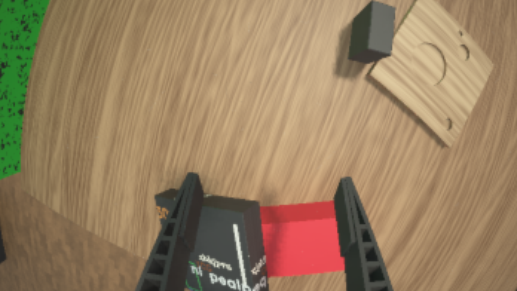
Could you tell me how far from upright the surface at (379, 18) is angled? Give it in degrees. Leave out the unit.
88

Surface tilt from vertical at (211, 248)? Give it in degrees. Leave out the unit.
62

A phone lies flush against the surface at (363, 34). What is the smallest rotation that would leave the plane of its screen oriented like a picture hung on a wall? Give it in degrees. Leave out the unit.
1

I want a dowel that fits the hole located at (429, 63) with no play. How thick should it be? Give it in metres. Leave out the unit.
0.04

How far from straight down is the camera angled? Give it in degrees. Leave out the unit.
10

